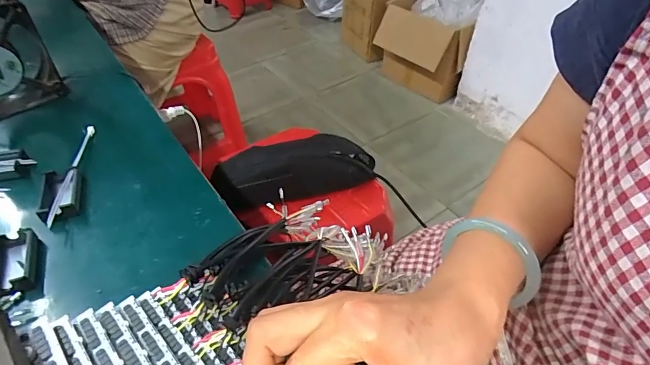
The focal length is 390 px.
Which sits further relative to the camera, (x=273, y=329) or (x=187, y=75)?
(x=187, y=75)

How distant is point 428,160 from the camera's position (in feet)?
4.978

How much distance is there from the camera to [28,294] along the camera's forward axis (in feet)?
0.952

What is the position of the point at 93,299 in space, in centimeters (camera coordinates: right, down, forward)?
(-17.4, 8.8, 29.2)

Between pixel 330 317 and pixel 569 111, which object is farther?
pixel 569 111

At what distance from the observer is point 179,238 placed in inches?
13.00

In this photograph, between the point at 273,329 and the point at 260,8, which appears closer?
the point at 273,329

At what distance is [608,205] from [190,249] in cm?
28.3

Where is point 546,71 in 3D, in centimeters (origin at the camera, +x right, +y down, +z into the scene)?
(77.2, -39.0, 138.4)

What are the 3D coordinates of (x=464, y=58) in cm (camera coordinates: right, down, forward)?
(54.6, -48.5, 154.0)

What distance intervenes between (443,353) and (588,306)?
13.7 centimetres

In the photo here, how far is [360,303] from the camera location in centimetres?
19.9

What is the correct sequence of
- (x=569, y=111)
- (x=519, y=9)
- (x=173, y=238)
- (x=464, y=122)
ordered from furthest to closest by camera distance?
(x=464, y=122) → (x=519, y=9) → (x=173, y=238) → (x=569, y=111)

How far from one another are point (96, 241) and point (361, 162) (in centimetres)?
44.8

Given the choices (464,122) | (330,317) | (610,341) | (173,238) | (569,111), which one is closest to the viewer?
(330,317)

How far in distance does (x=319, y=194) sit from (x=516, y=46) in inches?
44.28

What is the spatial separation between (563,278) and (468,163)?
4.109ft

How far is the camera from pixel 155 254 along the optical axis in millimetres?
317

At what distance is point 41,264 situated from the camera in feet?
1.016

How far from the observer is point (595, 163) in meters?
0.221

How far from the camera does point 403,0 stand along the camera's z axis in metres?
1.637

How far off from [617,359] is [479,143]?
1433 mm

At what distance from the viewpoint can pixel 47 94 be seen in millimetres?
448
